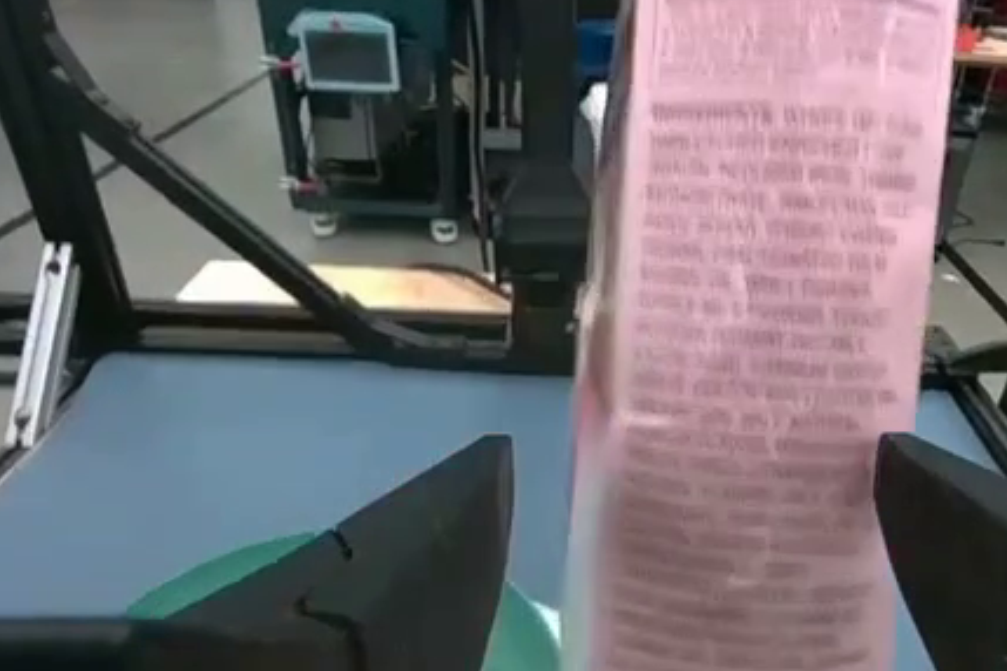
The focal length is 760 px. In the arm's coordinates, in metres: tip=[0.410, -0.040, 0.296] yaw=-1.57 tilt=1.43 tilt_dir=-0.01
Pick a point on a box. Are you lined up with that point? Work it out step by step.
Box: pixel (757, 329)
Where the gripper would land if lowered straight down: (676, 543)
Offset right in the picture ~ 0.011 m
Offset up in the picture ~ 0.014 m
Picture right, in the arm's axes = (cos(yaw), sin(yaw)) = (cos(-1.57), sin(-1.57)) = (0.001, -1.000)
Picture up, in the arm's axes = (-sin(yaw), cos(yaw)) = (1.000, 0.001)
Move = offset right * picture right + offset up * picture up = 0.011 * (0.001, -1.000) + 0.014 * (1.000, 0.001) = (0.014, -0.011) m
New position = tip + move = (0.410, -0.040) + (0.014, -0.011) = (0.424, -0.051) m
Length of the move = sqrt(0.014**2 + (-0.011)**2) = 0.018 m
Lined up (within 0.02 m)? 0.018 < 0.02, so yes
